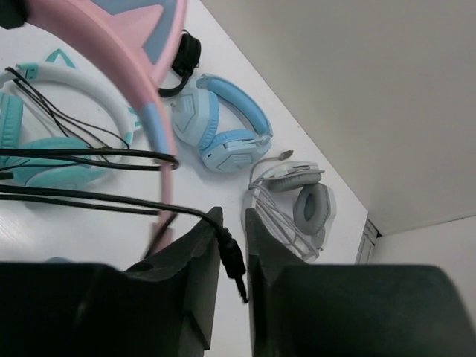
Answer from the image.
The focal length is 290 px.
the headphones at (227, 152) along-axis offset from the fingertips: 26.2 cm.
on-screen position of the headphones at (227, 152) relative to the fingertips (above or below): Above.
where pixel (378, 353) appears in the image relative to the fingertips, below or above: Below.
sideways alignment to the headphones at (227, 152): Left 2.5 cm.
